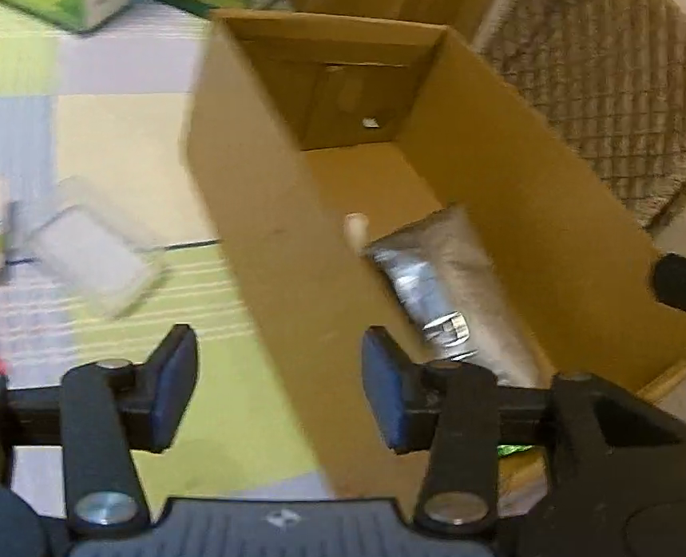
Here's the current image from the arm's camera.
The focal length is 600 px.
Question: Depth comparison between pixel (x=280, y=283) and pixel (x=314, y=57): which is farther?
Answer: pixel (x=314, y=57)

Question: Is the camera closer to pixel (x=354, y=487) than to pixel (x=219, y=193)?
Answer: yep

Question: Is pixel (x=319, y=511) or is pixel (x=280, y=21) the farther one from the camera?
Answer: pixel (x=280, y=21)

Question: How distant is pixel (x=354, y=487) from pixel (x=319, y=511)? Round it. Write numbers in words.
Answer: twenty-five centimetres

